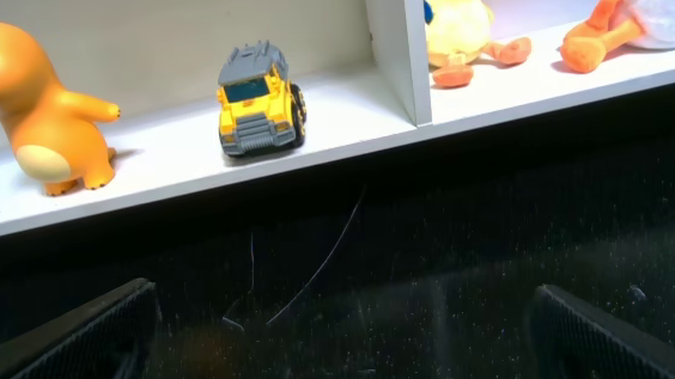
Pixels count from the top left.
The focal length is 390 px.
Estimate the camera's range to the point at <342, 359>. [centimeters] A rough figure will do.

Somewhere near 25 cm.

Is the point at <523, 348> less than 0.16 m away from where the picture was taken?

no

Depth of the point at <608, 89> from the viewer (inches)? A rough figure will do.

The point at <608, 89> sits about 11 in away.

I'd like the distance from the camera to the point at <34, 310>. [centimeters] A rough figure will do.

I'd say 35 cm.

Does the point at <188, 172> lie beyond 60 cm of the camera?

no

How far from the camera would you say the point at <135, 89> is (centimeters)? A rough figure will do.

The depth is 45 cm.

